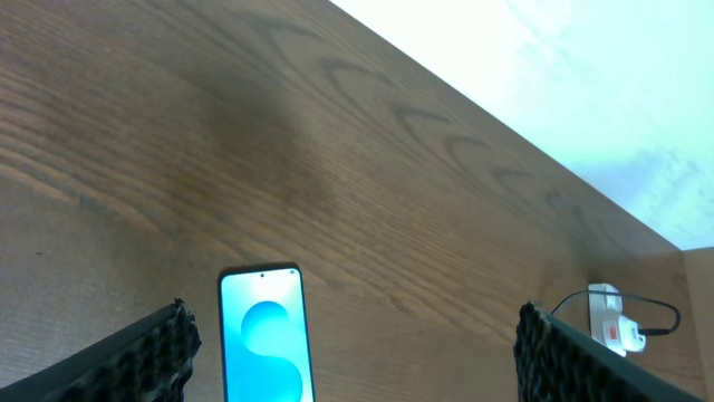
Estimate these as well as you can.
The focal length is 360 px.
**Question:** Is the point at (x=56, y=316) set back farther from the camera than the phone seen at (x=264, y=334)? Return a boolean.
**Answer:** false

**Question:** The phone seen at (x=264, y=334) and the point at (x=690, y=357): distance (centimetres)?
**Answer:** Estimated: 92.9 cm.

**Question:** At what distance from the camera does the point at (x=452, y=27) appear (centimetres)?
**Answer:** The depth is 46.9 cm.

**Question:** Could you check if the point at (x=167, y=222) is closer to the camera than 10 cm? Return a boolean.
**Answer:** false

